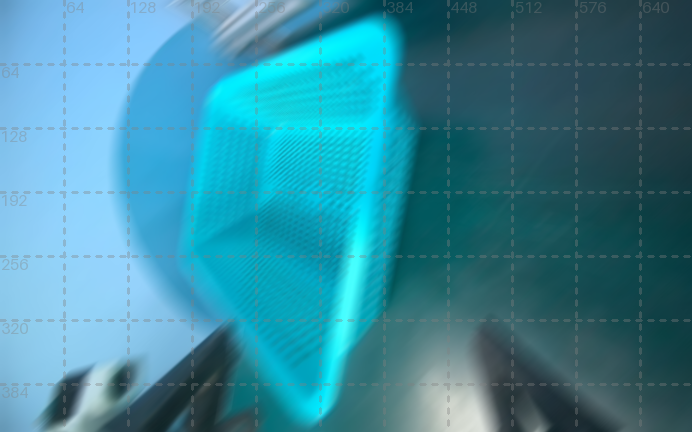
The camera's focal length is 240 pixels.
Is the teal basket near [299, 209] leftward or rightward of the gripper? left
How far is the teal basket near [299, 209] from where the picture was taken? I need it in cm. 37.2
